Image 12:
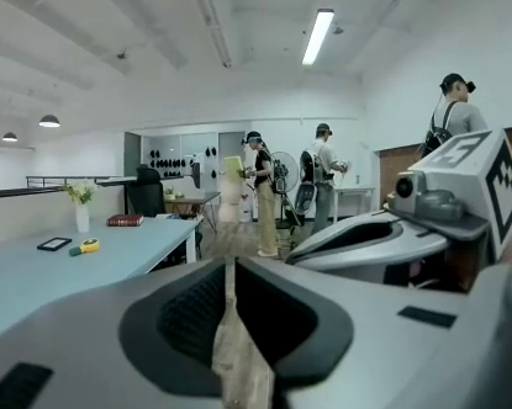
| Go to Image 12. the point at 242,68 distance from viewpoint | 3.25 m |
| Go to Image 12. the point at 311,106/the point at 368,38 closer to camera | the point at 368,38 |
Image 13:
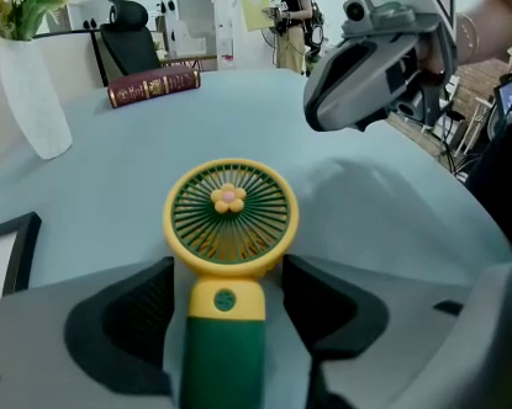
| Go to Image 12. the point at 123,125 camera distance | 3.46 m |
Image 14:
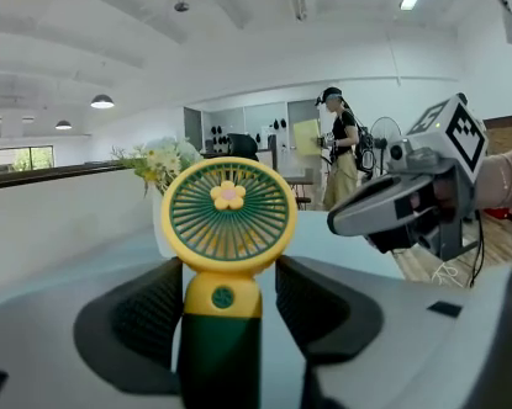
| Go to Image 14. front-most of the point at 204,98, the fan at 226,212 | the fan at 226,212 |
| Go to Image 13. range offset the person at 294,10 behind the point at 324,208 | 0.85 m |
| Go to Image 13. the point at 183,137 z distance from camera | 0.23 m |
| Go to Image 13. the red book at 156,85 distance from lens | 0.32 m |
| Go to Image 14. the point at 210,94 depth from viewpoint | 3.19 m |
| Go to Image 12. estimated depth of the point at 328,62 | 3.03 m |
